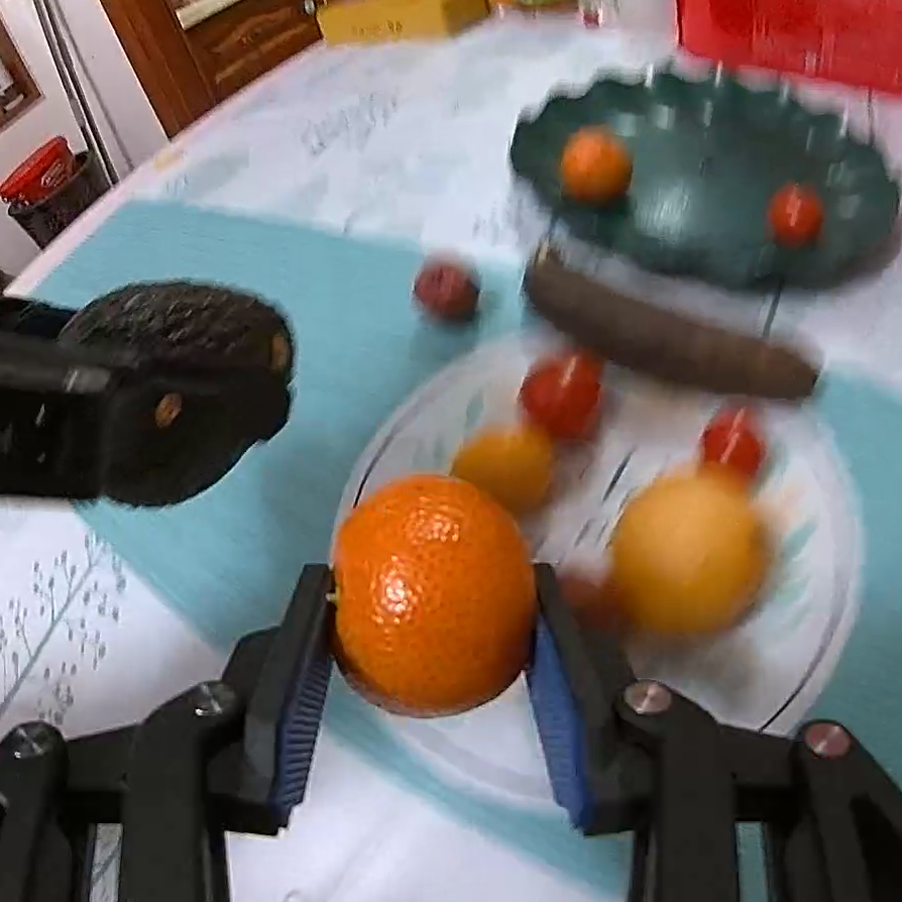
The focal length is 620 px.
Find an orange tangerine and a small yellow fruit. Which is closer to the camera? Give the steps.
Orange tangerine: at (432, 594), depth ~ 9.9 cm
Small yellow fruit: at (505, 468), depth ~ 21.3 cm
Depths: 9.9 < 21.3
Closer to the camera: orange tangerine
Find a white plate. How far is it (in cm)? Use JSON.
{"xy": [797, 580], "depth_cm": 18.4}
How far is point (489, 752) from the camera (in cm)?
17.8
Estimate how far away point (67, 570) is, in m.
0.260
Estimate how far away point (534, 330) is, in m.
0.283
